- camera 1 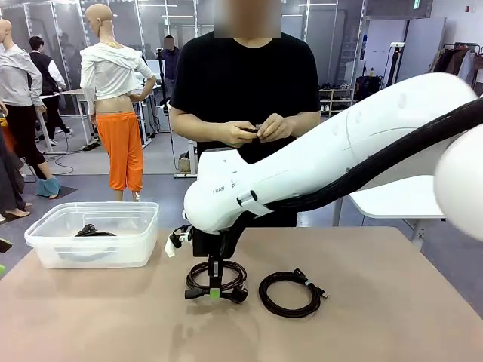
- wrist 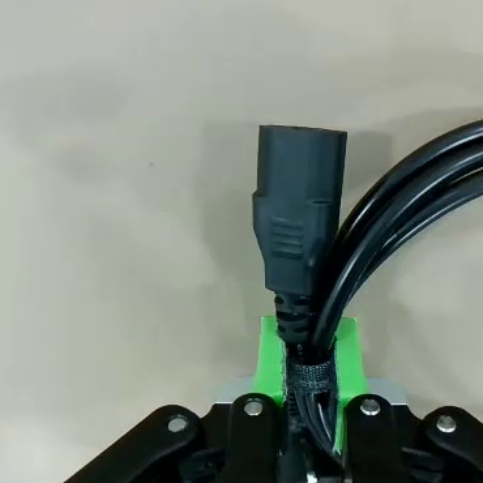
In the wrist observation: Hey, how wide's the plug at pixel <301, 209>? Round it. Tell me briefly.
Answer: About 2 cm across.
